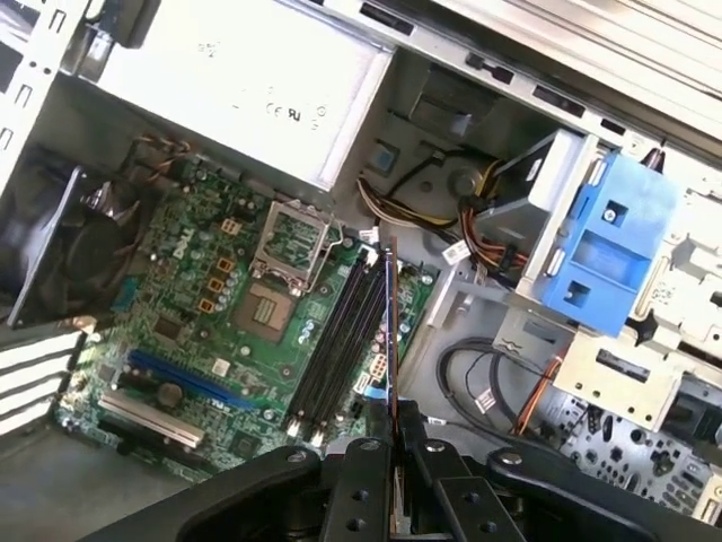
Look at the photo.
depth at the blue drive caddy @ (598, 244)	22cm.
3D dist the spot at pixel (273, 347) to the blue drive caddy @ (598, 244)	25cm.
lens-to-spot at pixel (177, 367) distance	36cm.
